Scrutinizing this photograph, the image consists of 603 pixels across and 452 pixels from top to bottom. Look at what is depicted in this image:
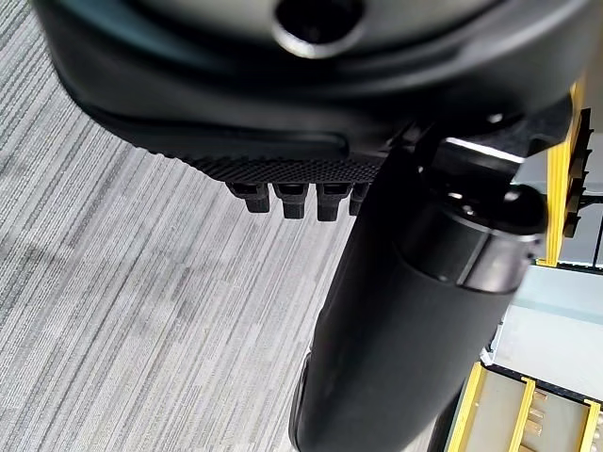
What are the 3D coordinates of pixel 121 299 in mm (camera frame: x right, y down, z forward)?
(-398, 125, 587)

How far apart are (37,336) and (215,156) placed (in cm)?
65.4

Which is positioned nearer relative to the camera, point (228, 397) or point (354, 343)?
point (354, 343)

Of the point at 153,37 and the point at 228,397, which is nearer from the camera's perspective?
the point at 153,37

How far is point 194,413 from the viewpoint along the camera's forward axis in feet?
2.551

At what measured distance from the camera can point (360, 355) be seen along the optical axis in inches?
3.30

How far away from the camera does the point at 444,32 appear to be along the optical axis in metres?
0.043

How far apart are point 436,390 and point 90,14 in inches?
4.30

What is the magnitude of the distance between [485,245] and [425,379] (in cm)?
4.4

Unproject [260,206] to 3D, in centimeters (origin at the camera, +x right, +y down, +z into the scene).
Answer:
(-3.3, -1.9, 17.3)

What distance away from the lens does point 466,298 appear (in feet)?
0.210

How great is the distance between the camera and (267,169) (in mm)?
96

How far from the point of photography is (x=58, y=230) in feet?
1.621

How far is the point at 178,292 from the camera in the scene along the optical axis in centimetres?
67.4

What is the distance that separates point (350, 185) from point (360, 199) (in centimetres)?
2.7

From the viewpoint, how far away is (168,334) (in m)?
0.676

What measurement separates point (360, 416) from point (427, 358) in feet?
0.116

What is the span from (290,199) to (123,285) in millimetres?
566

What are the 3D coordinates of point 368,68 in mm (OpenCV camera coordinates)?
(9, -29, 48)

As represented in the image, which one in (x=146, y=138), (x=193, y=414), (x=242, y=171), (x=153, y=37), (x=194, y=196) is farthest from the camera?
(x=193, y=414)

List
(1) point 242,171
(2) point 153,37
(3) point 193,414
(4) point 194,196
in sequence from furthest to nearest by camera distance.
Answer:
(3) point 193,414 → (4) point 194,196 → (1) point 242,171 → (2) point 153,37

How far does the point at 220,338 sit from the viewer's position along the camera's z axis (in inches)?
31.00

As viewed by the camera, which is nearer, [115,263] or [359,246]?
[359,246]
